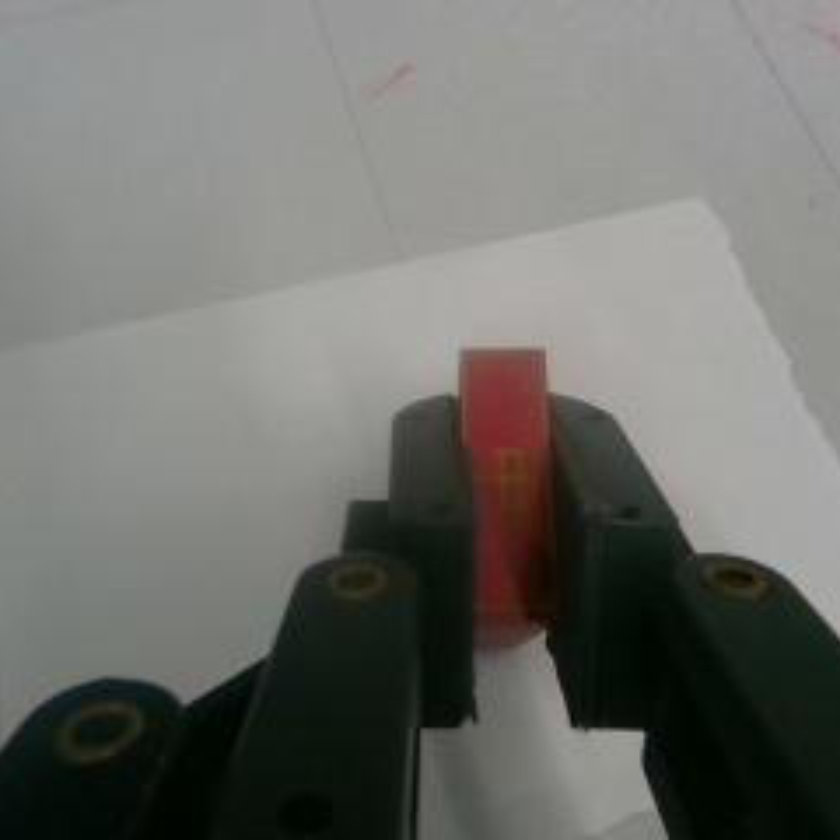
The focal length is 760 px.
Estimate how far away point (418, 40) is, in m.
0.17
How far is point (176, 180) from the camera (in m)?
0.15
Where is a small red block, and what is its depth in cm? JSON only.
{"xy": [502, 477], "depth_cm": 9.2}
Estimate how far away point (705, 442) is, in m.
0.13
